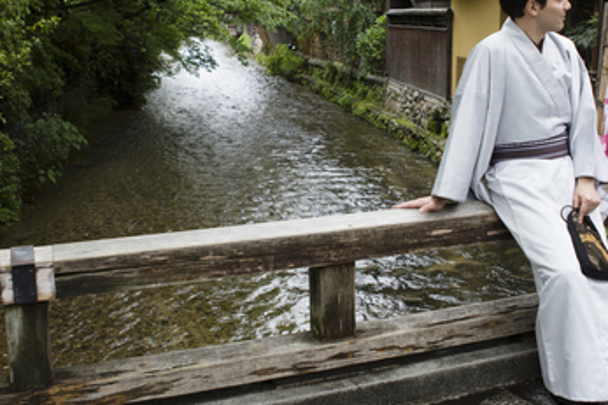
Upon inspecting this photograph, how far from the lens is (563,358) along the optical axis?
2.72 meters

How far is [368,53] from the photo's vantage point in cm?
2005

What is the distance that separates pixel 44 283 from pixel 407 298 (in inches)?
223

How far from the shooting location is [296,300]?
24.9 feet

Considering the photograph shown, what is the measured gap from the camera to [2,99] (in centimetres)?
926

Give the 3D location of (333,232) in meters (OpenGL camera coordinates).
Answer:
(0.12, -0.11, -2.70)

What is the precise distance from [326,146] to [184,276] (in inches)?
502

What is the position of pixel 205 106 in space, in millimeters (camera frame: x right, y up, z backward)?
(-3144, 3107, -21698)

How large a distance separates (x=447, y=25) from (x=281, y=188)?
6.13 metres

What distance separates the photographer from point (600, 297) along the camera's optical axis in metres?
2.69

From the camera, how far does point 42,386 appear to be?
249 cm

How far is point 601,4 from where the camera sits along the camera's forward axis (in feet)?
31.6

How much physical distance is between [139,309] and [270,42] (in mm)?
31149

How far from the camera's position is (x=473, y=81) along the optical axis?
9.31 ft

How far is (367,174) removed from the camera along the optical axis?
12.7 meters

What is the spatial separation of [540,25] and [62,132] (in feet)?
30.5

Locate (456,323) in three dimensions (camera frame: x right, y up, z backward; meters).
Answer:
(0.67, -0.52, -3.01)

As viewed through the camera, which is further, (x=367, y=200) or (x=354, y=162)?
(x=354, y=162)

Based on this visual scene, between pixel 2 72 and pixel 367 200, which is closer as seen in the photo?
pixel 2 72

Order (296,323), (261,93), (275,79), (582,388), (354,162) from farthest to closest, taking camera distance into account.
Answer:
(275,79) > (261,93) > (354,162) > (296,323) > (582,388)

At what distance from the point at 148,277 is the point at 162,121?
1667cm

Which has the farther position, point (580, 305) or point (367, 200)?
point (367, 200)

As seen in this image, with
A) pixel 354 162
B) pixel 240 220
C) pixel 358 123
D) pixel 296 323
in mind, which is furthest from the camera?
pixel 358 123
